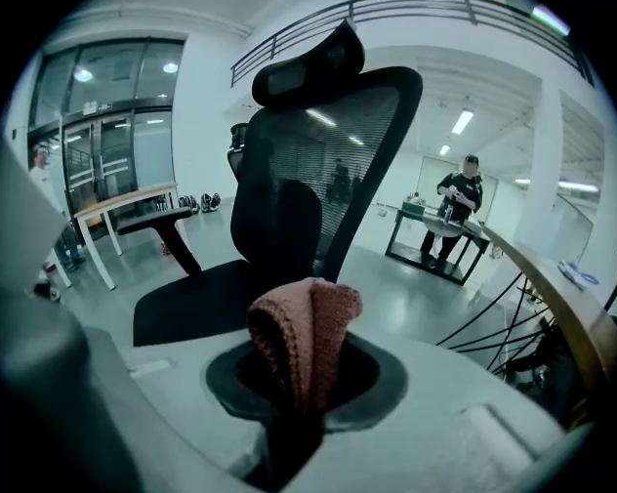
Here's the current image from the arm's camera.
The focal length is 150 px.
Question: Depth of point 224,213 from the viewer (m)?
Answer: 2.762 meters

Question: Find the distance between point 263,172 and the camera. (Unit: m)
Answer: 0.353 meters

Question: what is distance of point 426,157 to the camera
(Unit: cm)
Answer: 370.2 centimeters

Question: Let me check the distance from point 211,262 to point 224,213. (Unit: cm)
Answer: 190.6 centimeters

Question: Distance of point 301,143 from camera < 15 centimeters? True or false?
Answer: False

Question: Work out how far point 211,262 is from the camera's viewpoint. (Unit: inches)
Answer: 49.3 inches

